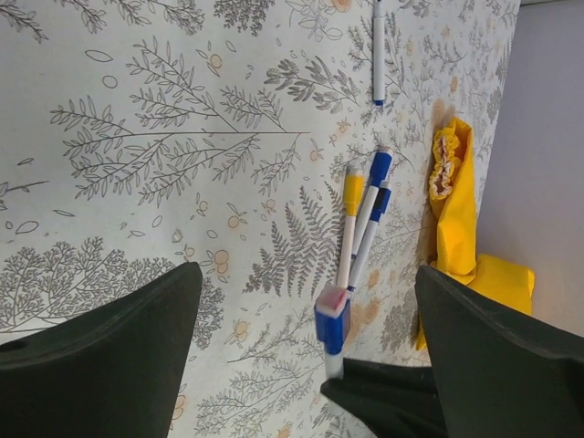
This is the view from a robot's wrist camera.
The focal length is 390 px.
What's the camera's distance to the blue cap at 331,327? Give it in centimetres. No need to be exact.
Its depth is about 16 centimetres.
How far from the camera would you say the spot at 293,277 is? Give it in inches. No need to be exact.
I'd estimate 12 inches.
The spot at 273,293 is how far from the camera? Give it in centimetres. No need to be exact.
Estimated at 30 centimetres.
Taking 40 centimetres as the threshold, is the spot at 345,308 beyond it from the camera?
no
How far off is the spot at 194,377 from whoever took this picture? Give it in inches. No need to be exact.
10 inches.
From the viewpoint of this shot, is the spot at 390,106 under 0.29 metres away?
no
